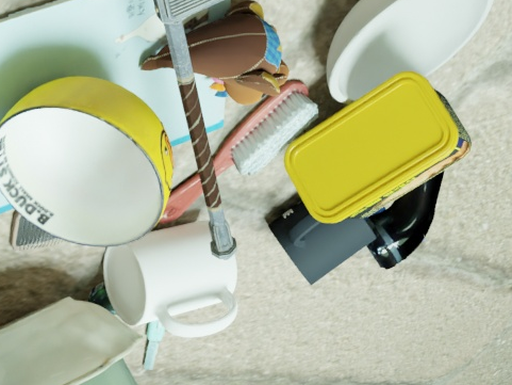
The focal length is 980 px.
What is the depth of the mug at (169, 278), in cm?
82.8
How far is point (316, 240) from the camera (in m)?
0.886
